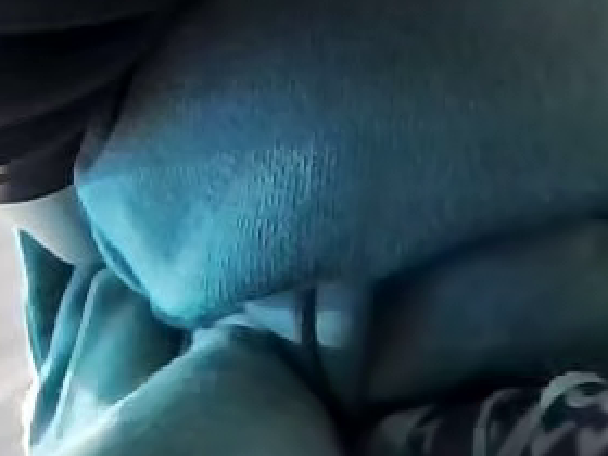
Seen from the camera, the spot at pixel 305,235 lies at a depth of 65 mm.
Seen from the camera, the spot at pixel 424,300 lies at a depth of 69 mm.
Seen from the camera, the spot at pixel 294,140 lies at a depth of 62 mm.
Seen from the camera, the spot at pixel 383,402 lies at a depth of 72 mm.
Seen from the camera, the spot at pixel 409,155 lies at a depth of 60 mm.
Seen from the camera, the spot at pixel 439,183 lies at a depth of 62 mm.
